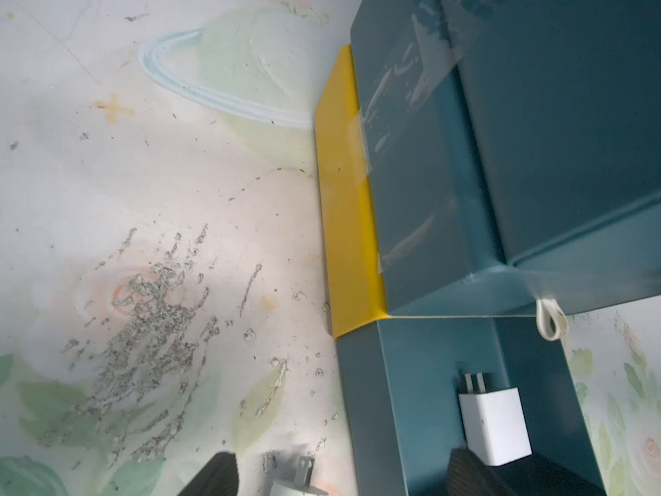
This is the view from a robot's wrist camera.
Along the gripper's forward direction, how far do the fingertips have left to the yellow strip at pixel (350,202) in centimetres? Leave out the unit. Answer: 14.6
For the yellow strip at pixel (350,202), what's the left/right correction for the gripper in centimetres? Answer: 0.5 to the right
